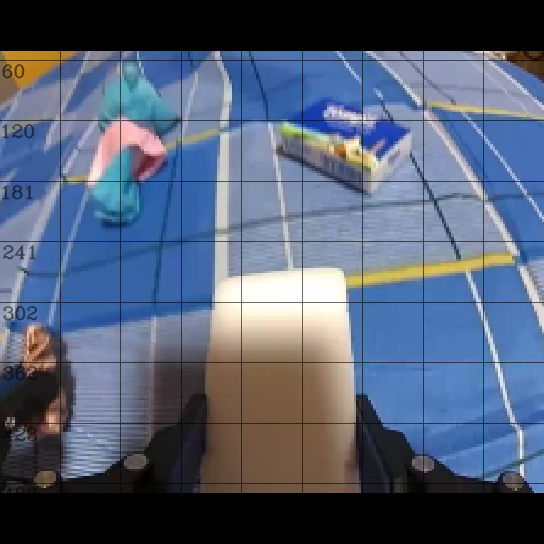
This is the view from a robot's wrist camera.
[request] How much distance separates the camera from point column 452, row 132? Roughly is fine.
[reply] I'd estimate 8 inches.
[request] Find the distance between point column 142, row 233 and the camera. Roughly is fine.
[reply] Somewhere near 8 inches.
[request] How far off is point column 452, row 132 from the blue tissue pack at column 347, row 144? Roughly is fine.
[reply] Around 4 inches, point to point.
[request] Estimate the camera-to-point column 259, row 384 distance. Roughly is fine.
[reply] About 4 inches from the camera.
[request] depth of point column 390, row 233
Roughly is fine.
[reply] The depth is 7 inches.
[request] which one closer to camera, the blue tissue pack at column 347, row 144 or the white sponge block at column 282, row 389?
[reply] The nearer one is the white sponge block.
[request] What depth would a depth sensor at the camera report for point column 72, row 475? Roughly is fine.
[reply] Roughly 5 inches.
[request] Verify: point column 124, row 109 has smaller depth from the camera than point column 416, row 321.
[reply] no
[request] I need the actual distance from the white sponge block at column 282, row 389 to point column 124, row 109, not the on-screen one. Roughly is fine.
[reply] 10 inches or so.
